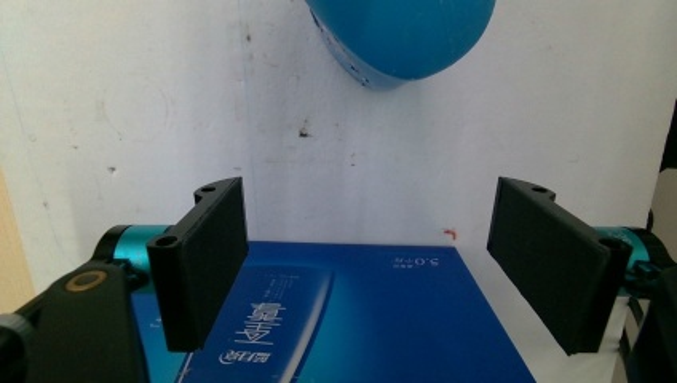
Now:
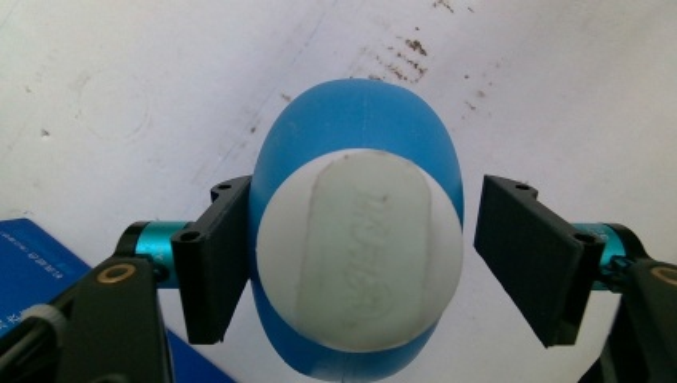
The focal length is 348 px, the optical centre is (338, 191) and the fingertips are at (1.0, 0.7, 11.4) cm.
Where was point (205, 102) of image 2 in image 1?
[196, 48]
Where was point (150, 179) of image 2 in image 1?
[207, 142]
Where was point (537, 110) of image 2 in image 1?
out of view
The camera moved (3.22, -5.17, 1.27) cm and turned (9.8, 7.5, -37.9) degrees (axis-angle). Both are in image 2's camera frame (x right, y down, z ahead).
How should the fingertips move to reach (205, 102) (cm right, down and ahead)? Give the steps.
In image 1: (196, 48)
Lens distortion: small
With the camera's turn undone = (196, 48) rotated by (-9.8, -7.5, 37.9) degrees = (254, 37)
Shift in y = 37 - 102 = -65 px
Pixels from centre = 37 - 191 = -154 px
Depth = (focal length * move down - pixels from centre * move ahead) / shift = (348 * (-5.17) - (-154) * 1.27) / (-65) = (-1799.16 - (-195.58)) / (-65) = -1603.58 / (-65) = 24.7 cm
Right of the camera = (x - centre x) * depth / focal length = (205 - 338) * 24.7 / 348 = -9.4 cm
Down from the camera = (y - centre y) * depth / focal length = (102 - 191) * 24.7 / 348 = -6.3 cm
From the fingertips = (right, down, depth) - fingertips = (-9.4, -6.3, 24.7) - (1.0, 0.7, 11.4) = (-10.4, -7.0, 13.3) cm
Between the fingers? no
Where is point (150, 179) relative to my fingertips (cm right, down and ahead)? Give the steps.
In image 1: (207, 142)
Lens distortion: small
With the camera's turn undone = (207, 142) rotated by (-9.8, -7.5, 37.9) degrees = (201, 111)
Shift in y = 111 - 179 = -68 px
Pixels from centre = 111 - 191 = -80 px
Depth = (focal length * move down - pixels from centre * move ahead) / shift = (348 * (-5.17) - (-80) * 1.27) / (-68) = (-1799.16 - (-101.6)) / (-68) = -1697.56 / (-68) = 25.0 cm
Right of the camera = (x - centre x) * depth / focal length = (150 - 338) * 25.0 / 348 = -13.5 cm
Down from the camera = (y - centre y) * depth / focal length = (179 - 191) * 25.0 / 348 = -0.9 cm
From the fingertips = (right, down, depth) - fingertips = (-13.5, -0.9, 25.0) - (1.0, 0.7, 11.4) = (-14.5, -1.6, 13.6) cm
Between the fingers? no
